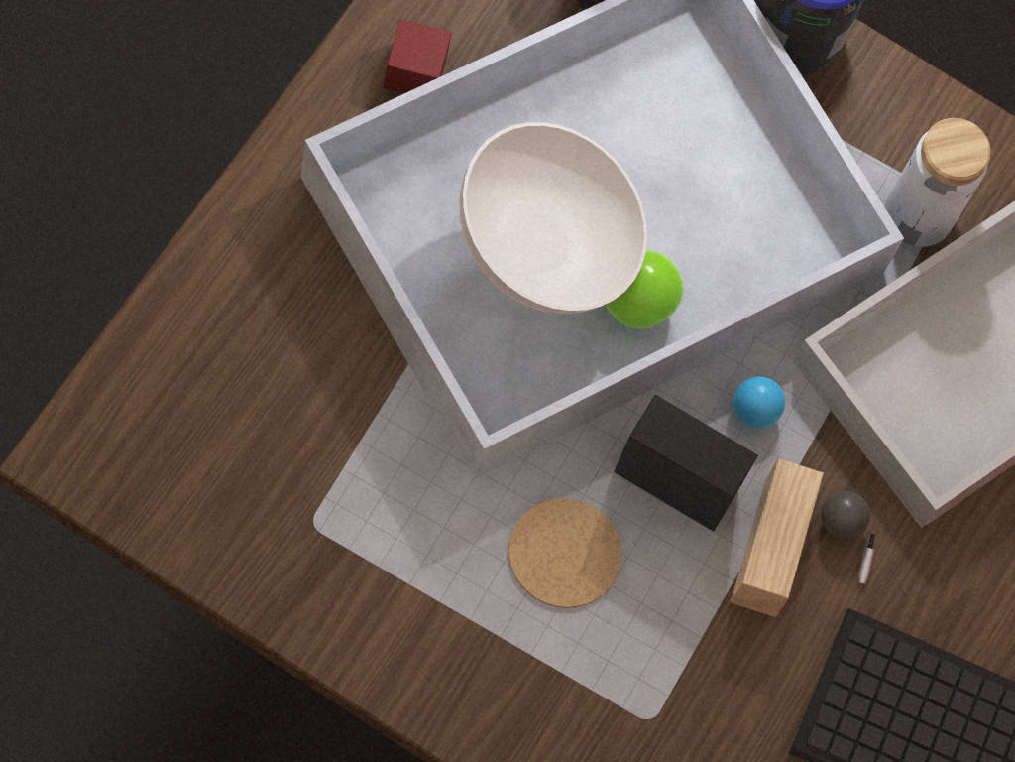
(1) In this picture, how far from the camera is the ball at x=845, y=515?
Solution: 258 centimeters
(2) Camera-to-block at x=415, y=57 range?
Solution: 267 centimeters
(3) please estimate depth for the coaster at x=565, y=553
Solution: 258 centimeters
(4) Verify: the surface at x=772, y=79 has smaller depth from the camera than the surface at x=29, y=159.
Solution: yes
